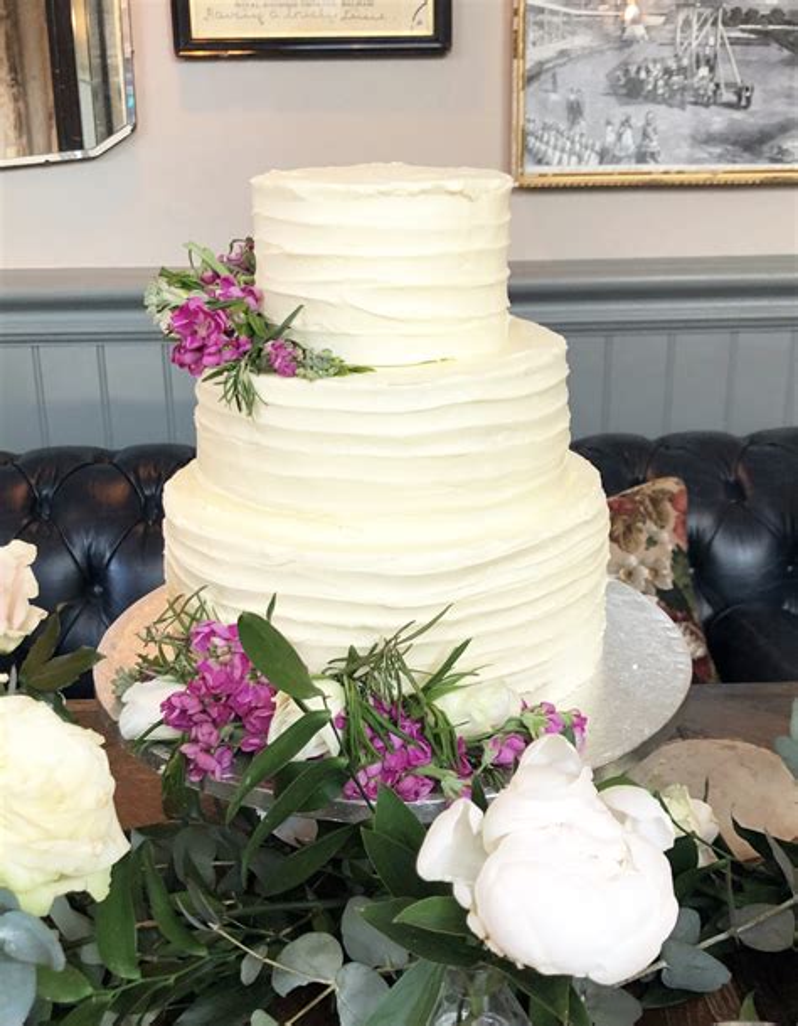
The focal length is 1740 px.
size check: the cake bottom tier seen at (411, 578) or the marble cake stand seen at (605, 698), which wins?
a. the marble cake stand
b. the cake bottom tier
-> a
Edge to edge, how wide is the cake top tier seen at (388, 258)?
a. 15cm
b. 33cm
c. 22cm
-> a
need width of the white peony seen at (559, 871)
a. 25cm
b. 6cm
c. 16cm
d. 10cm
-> d
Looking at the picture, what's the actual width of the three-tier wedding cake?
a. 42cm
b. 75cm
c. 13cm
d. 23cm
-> d
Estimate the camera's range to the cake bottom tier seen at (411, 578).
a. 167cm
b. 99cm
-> b
